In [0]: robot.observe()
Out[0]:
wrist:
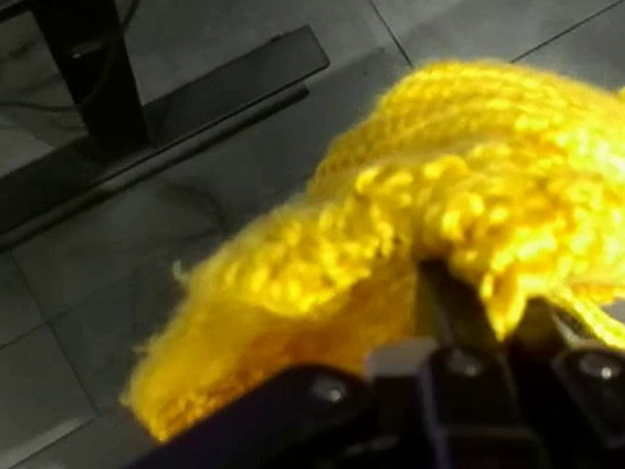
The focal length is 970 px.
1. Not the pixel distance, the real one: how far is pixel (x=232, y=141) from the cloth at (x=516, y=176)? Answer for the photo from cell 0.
45.5 in.
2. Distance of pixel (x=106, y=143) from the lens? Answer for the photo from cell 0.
43.4 in.
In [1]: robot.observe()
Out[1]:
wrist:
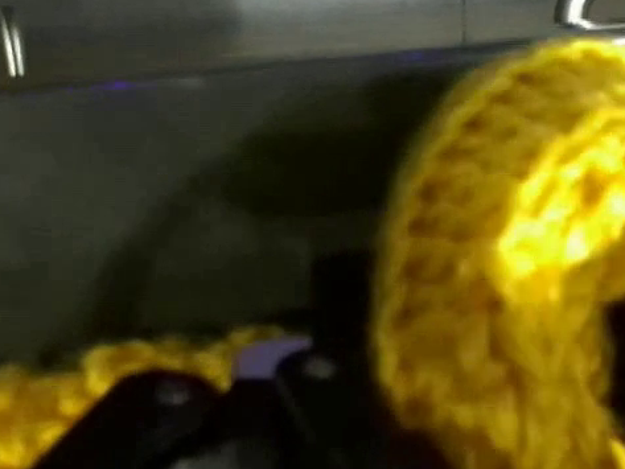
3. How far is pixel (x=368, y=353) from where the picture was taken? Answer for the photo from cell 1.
5.3 in.
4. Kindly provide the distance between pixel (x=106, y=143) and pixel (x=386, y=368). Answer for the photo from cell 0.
39.5 in.
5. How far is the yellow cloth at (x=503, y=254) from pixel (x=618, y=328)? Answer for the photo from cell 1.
1.0 in.
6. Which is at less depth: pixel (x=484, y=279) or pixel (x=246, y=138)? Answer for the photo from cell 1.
Pixel (x=484, y=279).
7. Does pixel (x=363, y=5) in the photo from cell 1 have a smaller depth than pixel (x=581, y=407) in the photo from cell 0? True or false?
False.
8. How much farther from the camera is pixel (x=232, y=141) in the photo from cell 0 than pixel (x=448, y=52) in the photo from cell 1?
44.5 in.
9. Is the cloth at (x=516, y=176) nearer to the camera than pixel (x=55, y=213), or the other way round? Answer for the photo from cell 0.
The cloth at (x=516, y=176).
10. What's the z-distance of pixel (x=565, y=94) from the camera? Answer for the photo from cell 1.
6.2 in.
